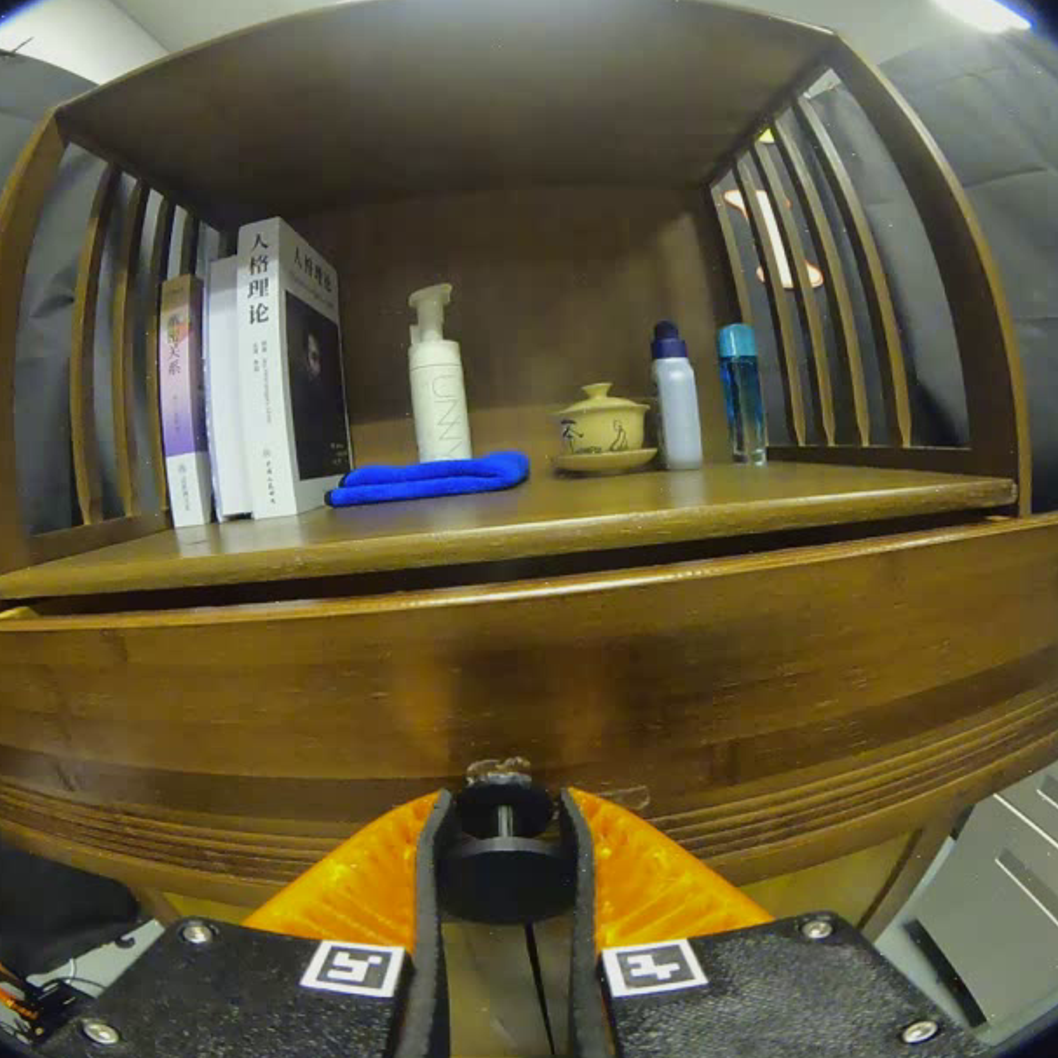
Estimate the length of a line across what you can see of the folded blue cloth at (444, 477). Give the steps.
Physical size: about 14.5 cm
Edge pixels: (334, 489), (528, 468)
Size in the image = sqrt((528 - 334)^2 + (489 - 468)^2) = 195 px
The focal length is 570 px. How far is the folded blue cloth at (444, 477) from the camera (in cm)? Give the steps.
Distance from the camera = focal length * physical size / size in the image = 570 * 14.5 / 195 = 42.4 cm
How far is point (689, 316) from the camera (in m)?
0.511
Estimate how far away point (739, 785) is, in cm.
15.5
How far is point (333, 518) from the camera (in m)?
0.328
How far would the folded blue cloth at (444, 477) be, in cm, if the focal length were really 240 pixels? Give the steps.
Distance from the camera = focal length * physical size / size in the image = 240 * 14.5 / 195 = 17.8 cm
